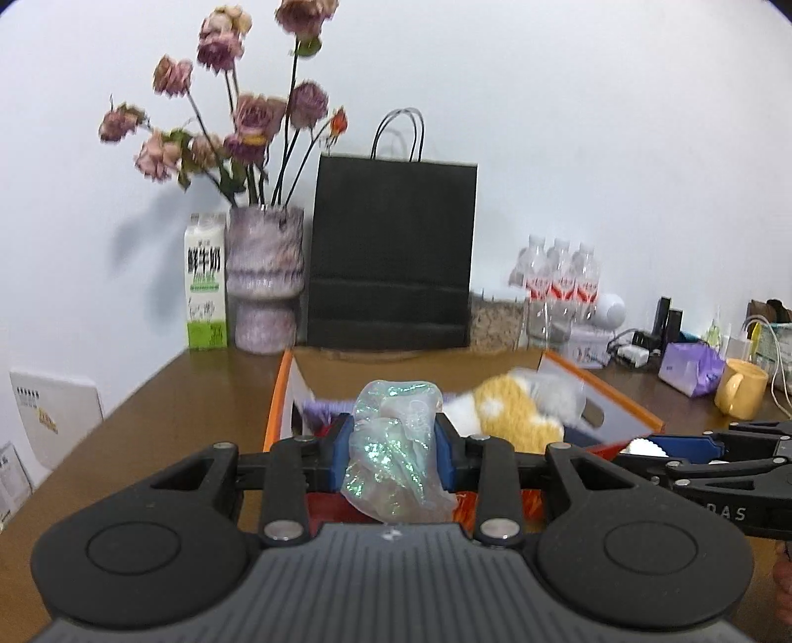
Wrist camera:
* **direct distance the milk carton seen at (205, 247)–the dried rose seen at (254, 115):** 24cm.
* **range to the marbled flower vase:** 54cm.
